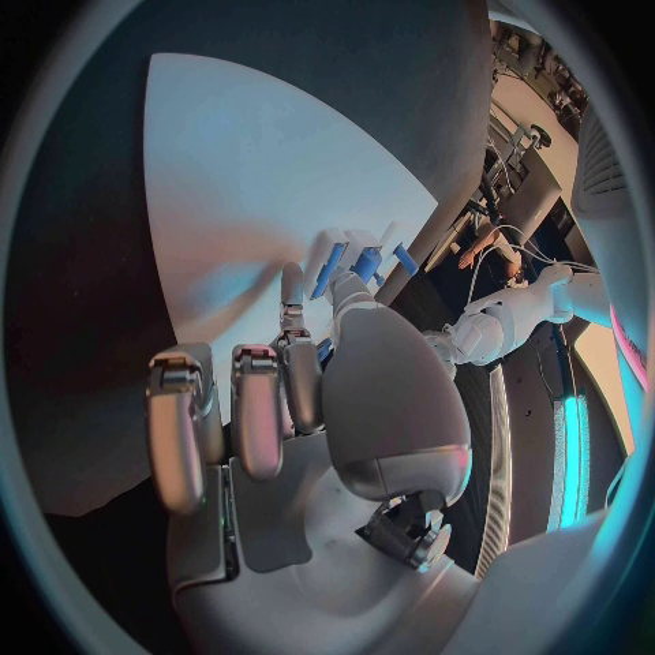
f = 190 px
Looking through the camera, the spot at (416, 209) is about 0.223 meters away.
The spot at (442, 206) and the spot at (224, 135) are 0.422 meters apart.
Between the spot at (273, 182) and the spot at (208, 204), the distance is 0.033 meters.
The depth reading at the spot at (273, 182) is 0.079 meters.
